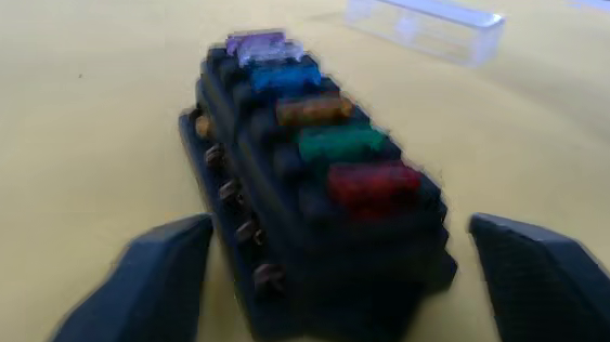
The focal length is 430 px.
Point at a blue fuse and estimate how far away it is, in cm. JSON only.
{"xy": [293, 76], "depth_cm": 12.7}
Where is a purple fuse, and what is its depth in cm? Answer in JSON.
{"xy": [265, 37], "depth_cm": 15.1}
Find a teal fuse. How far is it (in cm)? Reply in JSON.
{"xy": [358, 143], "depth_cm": 10.1}
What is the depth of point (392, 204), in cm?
9.2
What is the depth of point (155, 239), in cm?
7.8
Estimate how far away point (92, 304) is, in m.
0.062
